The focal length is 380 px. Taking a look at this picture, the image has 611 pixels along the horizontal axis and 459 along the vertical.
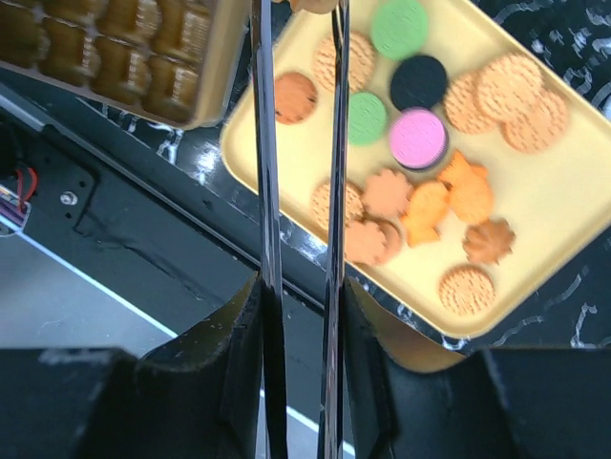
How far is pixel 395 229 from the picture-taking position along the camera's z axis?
335mm

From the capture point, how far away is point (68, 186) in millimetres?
369

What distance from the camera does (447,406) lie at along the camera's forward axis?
3.4 cm

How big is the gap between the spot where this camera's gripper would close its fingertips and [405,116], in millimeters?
201

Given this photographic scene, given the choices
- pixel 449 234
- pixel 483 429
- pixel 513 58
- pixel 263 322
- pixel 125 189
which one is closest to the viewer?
pixel 483 429

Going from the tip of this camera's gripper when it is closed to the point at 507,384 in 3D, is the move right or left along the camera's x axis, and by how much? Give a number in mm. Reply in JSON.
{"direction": "right", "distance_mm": 19}

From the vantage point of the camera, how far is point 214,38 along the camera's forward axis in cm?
26.3

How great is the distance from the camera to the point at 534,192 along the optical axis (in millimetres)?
319

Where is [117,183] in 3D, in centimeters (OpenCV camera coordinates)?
(-19.1, -5.0, 37.0)

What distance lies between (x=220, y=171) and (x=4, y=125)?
8.18 inches

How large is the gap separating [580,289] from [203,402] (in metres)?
0.396

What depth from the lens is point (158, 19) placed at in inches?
11.82

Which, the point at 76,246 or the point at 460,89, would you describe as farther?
the point at 76,246

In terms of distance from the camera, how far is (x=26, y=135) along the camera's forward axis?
1.179ft

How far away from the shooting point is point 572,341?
1.181 ft

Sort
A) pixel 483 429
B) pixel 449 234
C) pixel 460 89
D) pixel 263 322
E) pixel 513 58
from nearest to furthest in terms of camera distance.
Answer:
pixel 483 429, pixel 263 322, pixel 513 58, pixel 460 89, pixel 449 234

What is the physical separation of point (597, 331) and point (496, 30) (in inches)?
11.44

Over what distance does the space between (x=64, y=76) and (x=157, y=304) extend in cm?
23.0

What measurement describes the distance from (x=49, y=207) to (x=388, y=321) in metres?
0.406

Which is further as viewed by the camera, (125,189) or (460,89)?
(125,189)

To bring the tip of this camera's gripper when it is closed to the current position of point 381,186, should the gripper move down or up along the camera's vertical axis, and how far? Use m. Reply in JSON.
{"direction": "up", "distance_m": 0.059}

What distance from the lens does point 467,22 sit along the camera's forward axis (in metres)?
0.284

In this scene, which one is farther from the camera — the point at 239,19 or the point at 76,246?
the point at 76,246

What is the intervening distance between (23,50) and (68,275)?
0.224 metres

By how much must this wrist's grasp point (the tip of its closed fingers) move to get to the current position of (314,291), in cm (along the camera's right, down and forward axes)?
(0.7, 4.0, 24.0)

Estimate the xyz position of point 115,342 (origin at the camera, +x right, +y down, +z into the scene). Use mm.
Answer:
(-224, 126, 429)

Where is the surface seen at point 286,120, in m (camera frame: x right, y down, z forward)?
(-0.019, -0.098, 0.322)
